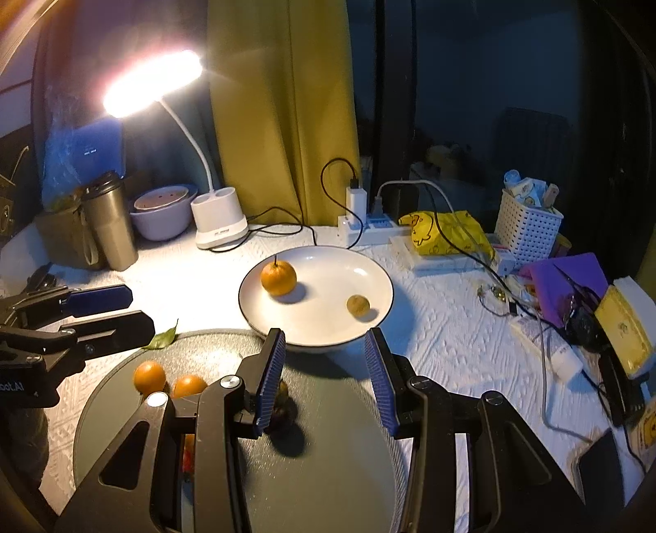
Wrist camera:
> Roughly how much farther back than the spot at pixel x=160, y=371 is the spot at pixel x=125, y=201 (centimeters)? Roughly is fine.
Approximately 13 cm
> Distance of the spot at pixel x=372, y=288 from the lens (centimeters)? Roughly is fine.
Approximately 31 cm
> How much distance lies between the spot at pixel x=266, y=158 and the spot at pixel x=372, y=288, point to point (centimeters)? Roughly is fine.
Approximately 29 cm
